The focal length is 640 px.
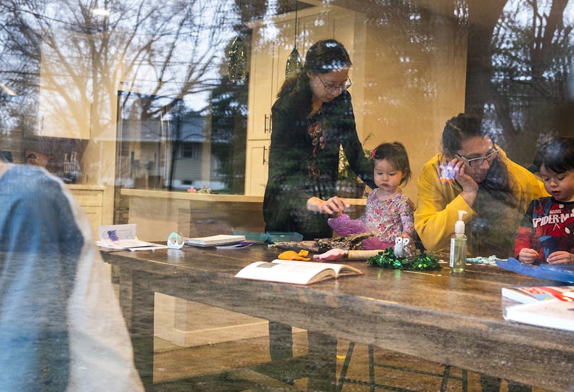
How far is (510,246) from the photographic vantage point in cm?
140

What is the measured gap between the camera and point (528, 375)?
3.01 ft

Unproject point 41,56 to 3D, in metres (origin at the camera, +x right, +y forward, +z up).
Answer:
(-0.47, 1.23, 0.27)

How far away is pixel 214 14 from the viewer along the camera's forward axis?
146 cm

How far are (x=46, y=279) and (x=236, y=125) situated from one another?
516mm

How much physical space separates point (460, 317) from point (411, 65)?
664mm

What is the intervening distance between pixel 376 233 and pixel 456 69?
44 centimetres

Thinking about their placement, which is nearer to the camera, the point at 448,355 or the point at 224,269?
the point at 448,355

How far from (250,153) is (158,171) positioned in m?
0.27

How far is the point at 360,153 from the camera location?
61.4 inches

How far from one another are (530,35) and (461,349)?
677 millimetres

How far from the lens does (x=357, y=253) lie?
160 cm

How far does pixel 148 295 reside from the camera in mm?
1326

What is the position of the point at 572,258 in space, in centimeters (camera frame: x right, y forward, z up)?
(60, 135, -13)

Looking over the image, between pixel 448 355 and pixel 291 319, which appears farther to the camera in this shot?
pixel 291 319

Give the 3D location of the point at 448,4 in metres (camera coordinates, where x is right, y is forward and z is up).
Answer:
(0.36, 1.42, 0.42)

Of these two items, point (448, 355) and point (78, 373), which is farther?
point (78, 373)

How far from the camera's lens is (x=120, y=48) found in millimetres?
1300

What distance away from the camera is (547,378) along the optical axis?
2.97 feet

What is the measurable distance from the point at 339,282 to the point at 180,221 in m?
0.36

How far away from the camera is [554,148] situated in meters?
1.26
